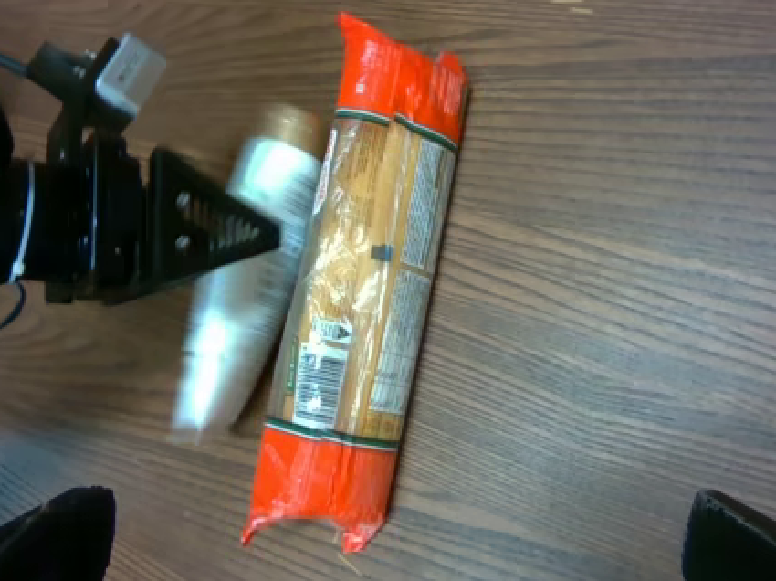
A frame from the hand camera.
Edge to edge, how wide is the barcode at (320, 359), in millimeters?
24 mm.
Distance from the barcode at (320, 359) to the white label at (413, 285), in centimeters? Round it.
7 cm.
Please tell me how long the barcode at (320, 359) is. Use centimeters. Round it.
4 cm.
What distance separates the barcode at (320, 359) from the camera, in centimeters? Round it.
32 cm.
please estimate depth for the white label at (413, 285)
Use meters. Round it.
0.35 m.
